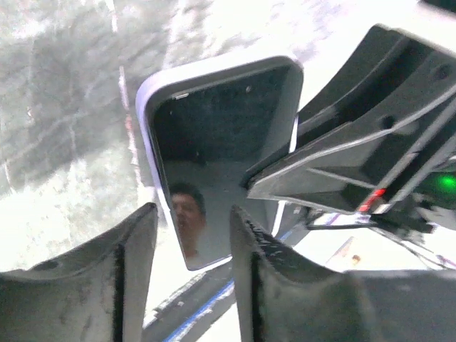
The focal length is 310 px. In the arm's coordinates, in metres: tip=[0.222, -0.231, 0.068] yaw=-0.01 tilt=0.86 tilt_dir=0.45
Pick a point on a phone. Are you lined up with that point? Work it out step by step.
Phone: at (217, 103)
Going straight down, the gripper lands at: (181, 202)
Offset right in the picture ≈ 0.008 m
Offset up in the picture ≈ 0.052 m
Picture right, in the arm's axes = (cos(yaw), sin(yaw)) = (cos(-0.01), sin(-0.01)) = (1.000, -0.010)
Picture up, in the arm's axes = (-sin(yaw), cos(yaw)) = (0.010, 1.000)
Move = offset right × picture right + offset up × picture up = 0.008 × (1.000, -0.010) + 0.052 × (0.010, 1.000) = (0.009, 0.052) m
New position = tip + move = (0.222, -0.231) + (0.009, 0.052) = (0.231, -0.179) m
Length of the move = √(0.009² + 0.052²) = 0.053 m
Lined up (within 0.02 m)? 0.053 ≥ 0.02, so no
